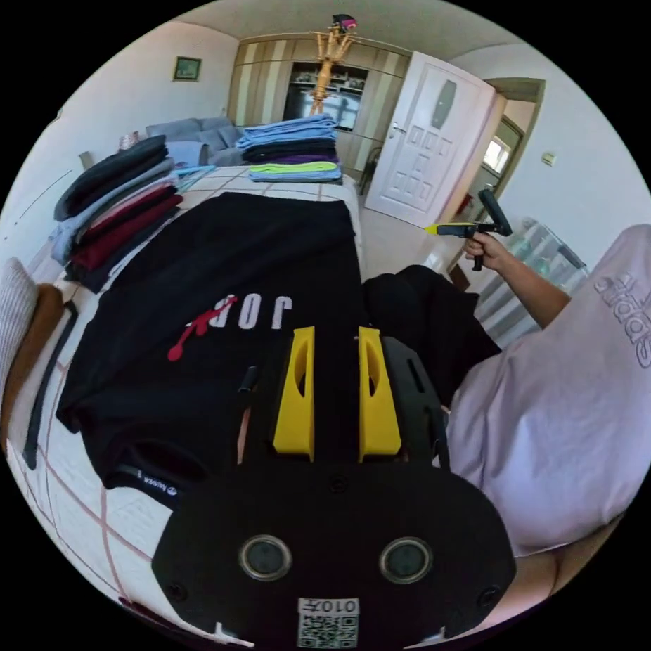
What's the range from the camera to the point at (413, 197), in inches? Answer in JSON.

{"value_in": 85.1}

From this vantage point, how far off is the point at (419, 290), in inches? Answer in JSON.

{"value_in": 20.3}

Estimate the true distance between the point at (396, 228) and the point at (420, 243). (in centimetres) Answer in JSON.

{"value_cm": 35.9}

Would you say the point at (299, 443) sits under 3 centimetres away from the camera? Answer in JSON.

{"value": false}

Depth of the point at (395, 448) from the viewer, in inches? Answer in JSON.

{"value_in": 2.3}

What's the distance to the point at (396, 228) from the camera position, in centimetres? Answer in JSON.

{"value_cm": 224.2}

